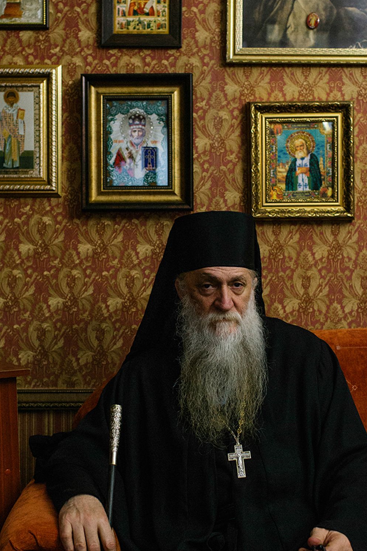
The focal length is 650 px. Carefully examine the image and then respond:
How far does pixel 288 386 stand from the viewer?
7.57 feet

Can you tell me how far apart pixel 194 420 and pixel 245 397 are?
0.65 feet

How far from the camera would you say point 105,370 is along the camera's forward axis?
2962 mm

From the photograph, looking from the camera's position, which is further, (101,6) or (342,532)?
(101,6)

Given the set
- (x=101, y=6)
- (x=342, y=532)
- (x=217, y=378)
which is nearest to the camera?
(x=342, y=532)

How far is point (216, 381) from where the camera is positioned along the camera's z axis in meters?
2.28

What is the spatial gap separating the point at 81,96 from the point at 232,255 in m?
1.11

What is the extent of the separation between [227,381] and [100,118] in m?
1.34

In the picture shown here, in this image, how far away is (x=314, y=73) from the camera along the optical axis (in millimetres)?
2932

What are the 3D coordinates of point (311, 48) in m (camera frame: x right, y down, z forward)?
(0.58, -1.03, 2.90)

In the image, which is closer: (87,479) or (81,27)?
(87,479)

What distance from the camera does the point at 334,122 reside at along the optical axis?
2933mm

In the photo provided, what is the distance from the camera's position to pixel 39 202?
115 inches

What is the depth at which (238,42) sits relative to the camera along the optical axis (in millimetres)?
2887

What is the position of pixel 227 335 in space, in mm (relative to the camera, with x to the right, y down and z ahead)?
(157, 212, 2311)

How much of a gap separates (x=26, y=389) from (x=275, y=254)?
128cm

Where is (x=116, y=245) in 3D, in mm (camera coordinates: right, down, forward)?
(-305, -137, 2943)

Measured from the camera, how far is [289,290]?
298 cm

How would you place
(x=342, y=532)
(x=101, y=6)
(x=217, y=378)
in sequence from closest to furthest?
1. (x=342, y=532)
2. (x=217, y=378)
3. (x=101, y=6)

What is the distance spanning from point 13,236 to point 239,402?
1325 mm

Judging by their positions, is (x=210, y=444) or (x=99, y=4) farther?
(x=99, y=4)

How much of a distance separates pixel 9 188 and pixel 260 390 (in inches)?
56.9

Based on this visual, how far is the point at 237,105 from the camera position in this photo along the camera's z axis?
9.60 feet
